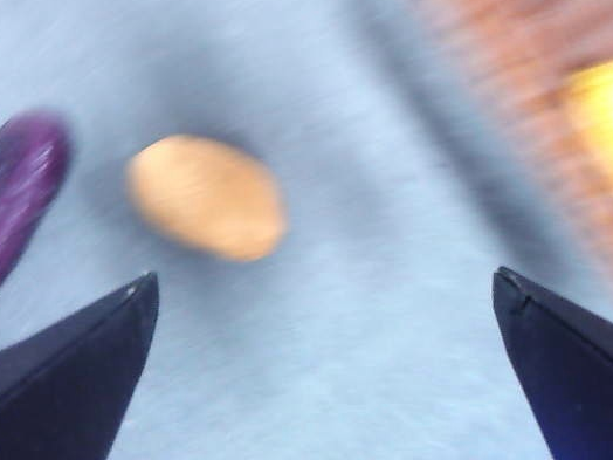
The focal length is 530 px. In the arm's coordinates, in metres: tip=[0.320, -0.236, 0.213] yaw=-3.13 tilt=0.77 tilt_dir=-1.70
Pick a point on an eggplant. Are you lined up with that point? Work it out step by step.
Eggplant: pixel (4, 208)
Spot straight below the gripper: (284, 355)
Offset right in the picture ~ -0.155 m
Offset up in the picture ~ 0.073 m
Picture right, in the arm's axes = (cos(yaw), sin(yaw)) = (cos(-3.13), sin(-3.13)) = (-1.000, -0.012)
Picture up, in the arm's axes = (-sin(yaw), cos(yaw)) = (0.012, -1.000)
Move = offset right * picture right + offset up * picture up = -0.155 * (-1.000, -0.012) + 0.073 * (0.012, -1.000) = (0.156, -0.071) m
New position = tip + move = (0.320, -0.236) + (0.156, -0.071) = (0.476, -0.307) m
Distance to move = sqrt(0.156**2 + (-0.071)**2) = 0.171 m
Lined up (within 0.02 m)? 0.171 >= 0.02, so no
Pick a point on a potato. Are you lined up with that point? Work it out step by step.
Potato: pixel (207, 196)
Spot straight below the gripper: (284, 355)
Offset right in the picture ~ -0.046 m
Offset up in the picture ~ 0.077 m
Picture right, in the arm's axes = (cos(yaw), sin(yaw)) = (cos(-3.13), sin(-3.13)) = (-1.000, -0.012)
Picture up, in the arm's axes = (-sin(yaw), cos(yaw)) = (0.012, -1.000)
Move = offset right * picture right + offset up * picture up = -0.046 * (-1.000, -0.012) + 0.077 * (0.012, -1.000) = (0.047, -0.076) m
New position = tip + move = (0.320, -0.236) + (0.047, -0.076) = (0.367, -0.312) m
Distance to move = sqrt(0.047**2 + (-0.076)**2) = 0.089 m
Lined up (within 0.02 m)? 0.089 >= 0.02, so no
